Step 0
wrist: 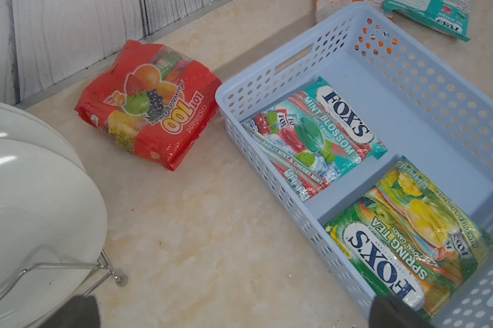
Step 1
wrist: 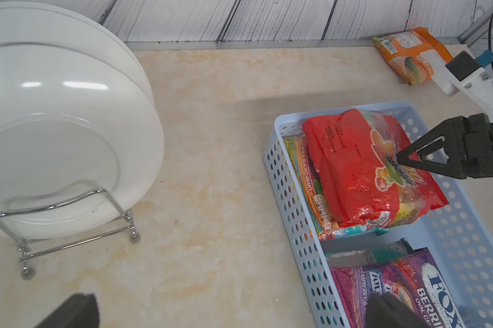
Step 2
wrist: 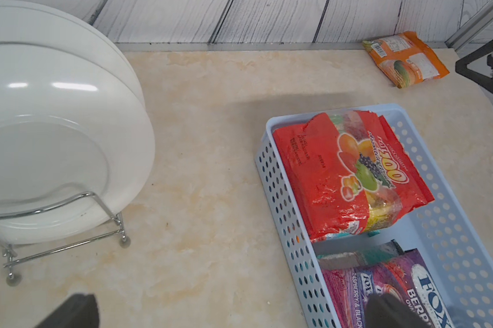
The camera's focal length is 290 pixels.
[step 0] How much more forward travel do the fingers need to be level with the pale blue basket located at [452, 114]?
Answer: 10.6 in
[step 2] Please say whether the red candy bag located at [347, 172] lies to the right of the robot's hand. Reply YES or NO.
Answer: YES
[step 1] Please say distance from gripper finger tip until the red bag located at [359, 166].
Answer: 11.6 in
